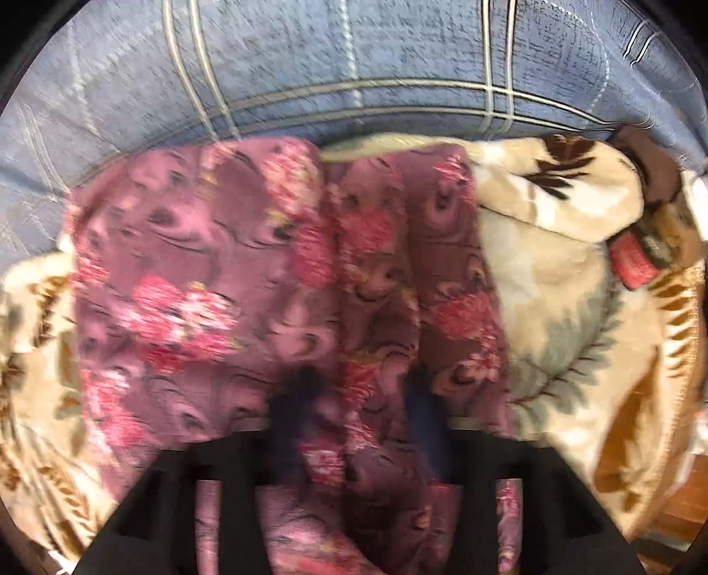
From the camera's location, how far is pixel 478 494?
0.155 ft

